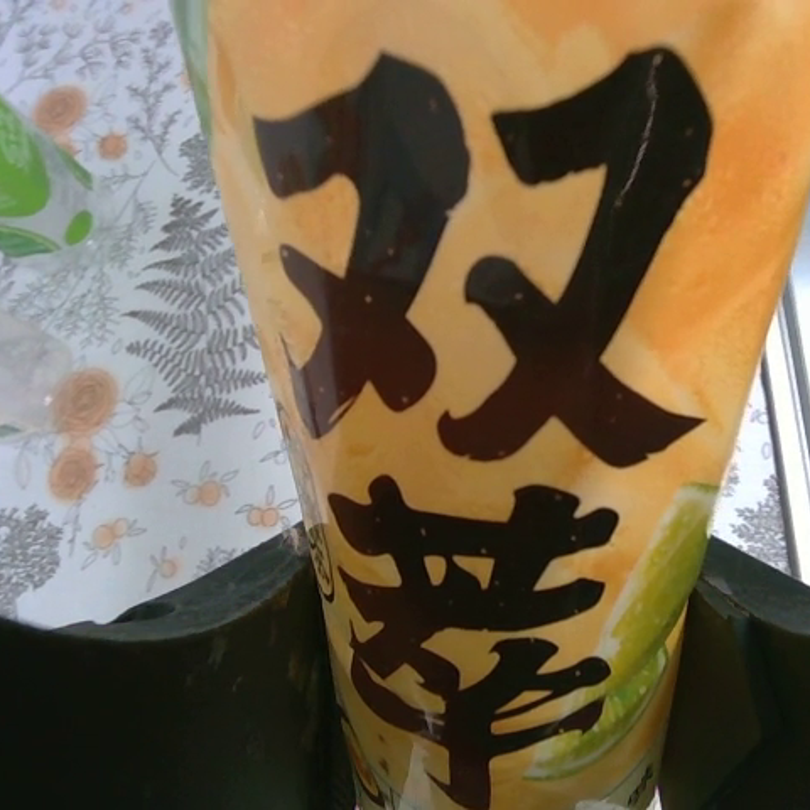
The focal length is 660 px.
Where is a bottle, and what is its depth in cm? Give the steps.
Pixel: (16, 363)
Edge pixels: (18, 319), (18, 436)
Apparent size = 436 − 319 = 117 px
Physical size ≈ 6.5 cm
Depth = focal length × physical size ÷ apparent size = 660 × 6.5 ÷ 117 = 36.7 cm
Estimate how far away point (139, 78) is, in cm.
44.1
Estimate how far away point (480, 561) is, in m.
0.068
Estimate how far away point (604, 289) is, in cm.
5.4
